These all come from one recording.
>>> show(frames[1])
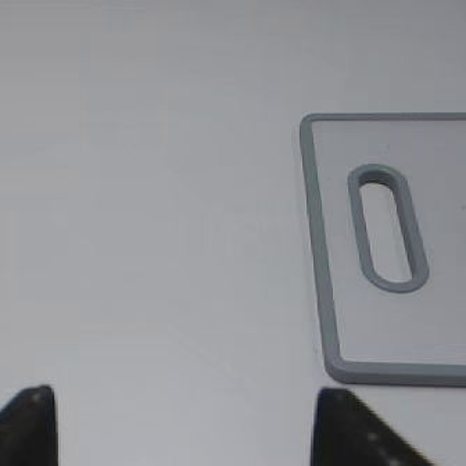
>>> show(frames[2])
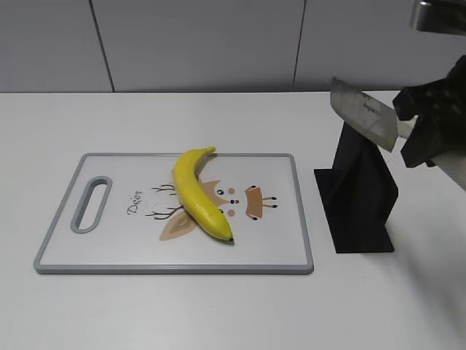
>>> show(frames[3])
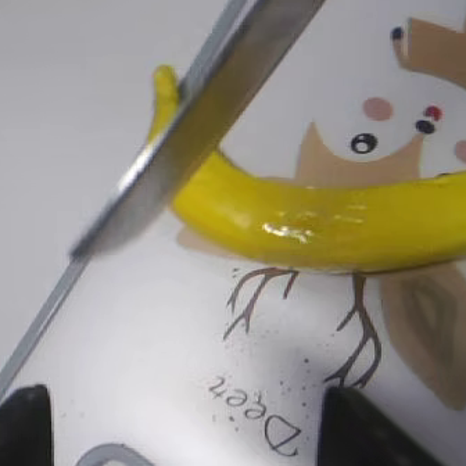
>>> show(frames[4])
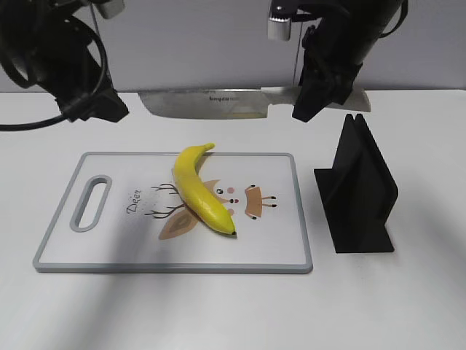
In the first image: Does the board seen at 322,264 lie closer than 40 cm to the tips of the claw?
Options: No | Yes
Yes
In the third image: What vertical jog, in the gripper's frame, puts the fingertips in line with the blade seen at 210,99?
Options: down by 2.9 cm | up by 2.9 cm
up by 2.9 cm
